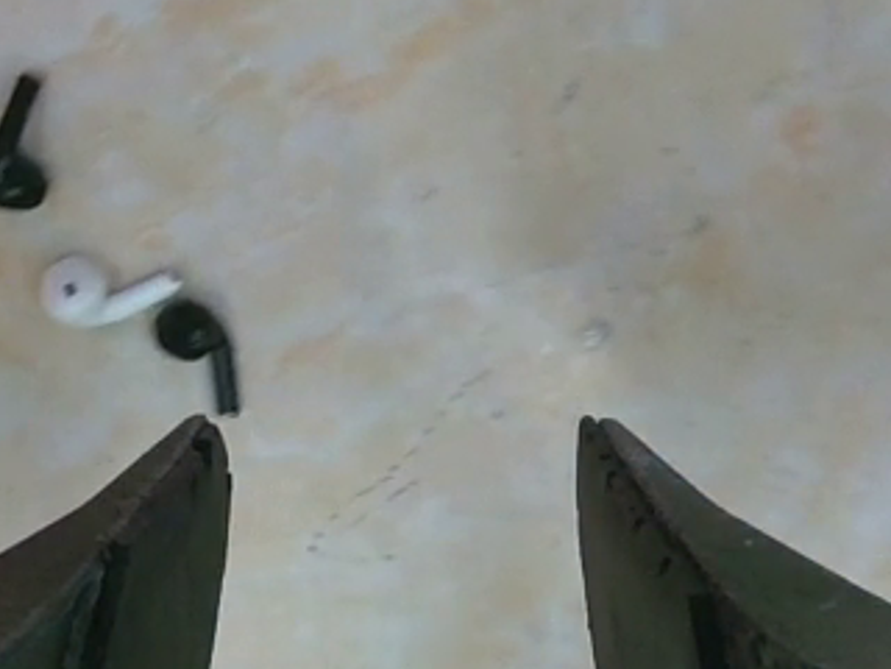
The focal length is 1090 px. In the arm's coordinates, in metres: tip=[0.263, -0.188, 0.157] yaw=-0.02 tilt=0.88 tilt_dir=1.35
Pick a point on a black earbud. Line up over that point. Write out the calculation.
Black earbud: at (190, 333)
Going straight down, the gripper lands at: (284, 373)
Offset right in the picture: about -0.024 m
Offset up in the picture: about 0.012 m
Picture right, in the arm's axes = (cos(yaw), sin(yaw)) = (cos(-0.02), sin(-0.02)) = (1.000, -0.020)
Picture up, in the arm's axes = (-sin(yaw), cos(yaw)) = (0.020, 1.000)
Move = offset right * picture right + offset up * picture up = -0.024 * (1.000, -0.020) + 0.012 * (0.020, 1.000) = (-0.024, 0.012) m
New position = tip + move = (0.263, -0.188) + (-0.024, 0.012) = (0.239, -0.176) m
Length of the move = sqrt((-0.024)^2 + 0.012^2) = 0.027 m
Already lined up (within 0.02 m)? 0.027 >= 0.02, so no
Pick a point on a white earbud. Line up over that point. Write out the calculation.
White earbud: at (79, 291)
Going straight down, the gripper lands at: (284, 373)
Offset right in the picture: about -0.051 m
Offset up in the picture: about 0.022 m
Picture right, in the arm's axes = (cos(yaw), sin(yaw)) = (cos(-0.02), sin(-0.02)) = (1.000, -0.020)
Picture up, in the arm's axes = (-sin(yaw), cos(yaw)) = (0.020, 1.000)
Move = offset right * picture right + offset up * picture up = -0.051 * (1.000, -0.020) + 0.022 * (0.020, 1.000) = (-0.051, 0.023) m
New position = tip + move = (0.263, -0.188) + (-0.051, 0.023) = (0.212, -0.165) m
Length of the move = sqrt((-0.051)^2 + 0.023^2) = 0.056 m
Already lined up (within 0.02 m)? 0.056 >= 0.02, so no
